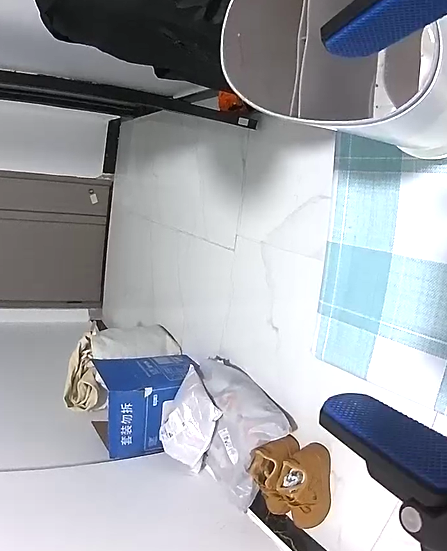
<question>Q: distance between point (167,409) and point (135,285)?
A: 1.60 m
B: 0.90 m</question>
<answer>B</answer>
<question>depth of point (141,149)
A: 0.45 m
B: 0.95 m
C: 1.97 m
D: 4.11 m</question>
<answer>C</answer>
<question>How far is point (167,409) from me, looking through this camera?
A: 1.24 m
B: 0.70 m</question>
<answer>A</answer>
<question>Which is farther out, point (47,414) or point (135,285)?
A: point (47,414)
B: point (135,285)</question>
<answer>B</answer>
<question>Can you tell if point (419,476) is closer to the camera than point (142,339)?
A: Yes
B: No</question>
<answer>A</answer>
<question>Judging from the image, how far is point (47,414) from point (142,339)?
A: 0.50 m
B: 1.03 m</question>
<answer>A</answer>
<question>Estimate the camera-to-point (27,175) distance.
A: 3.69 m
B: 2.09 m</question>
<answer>B</answer>
